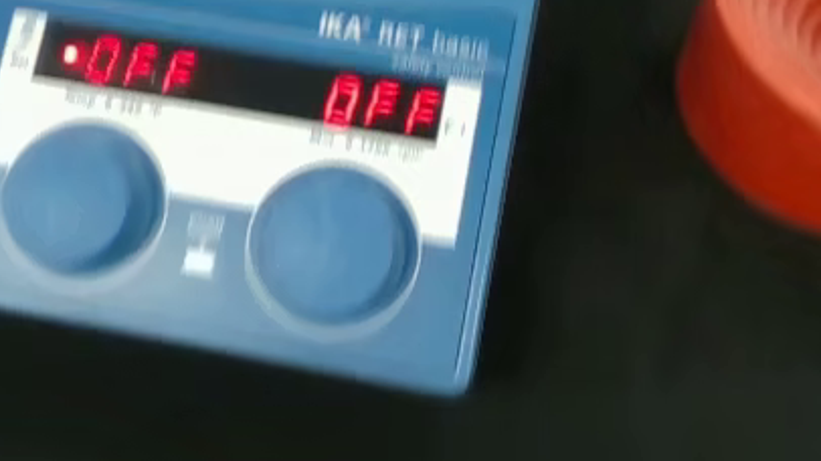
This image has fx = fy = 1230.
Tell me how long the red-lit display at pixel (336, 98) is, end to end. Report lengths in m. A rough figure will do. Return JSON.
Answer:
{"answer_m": 0.10}
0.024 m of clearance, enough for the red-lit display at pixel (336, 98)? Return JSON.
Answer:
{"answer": true}
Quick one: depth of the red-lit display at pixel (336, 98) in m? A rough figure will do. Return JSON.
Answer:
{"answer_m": 0.30}
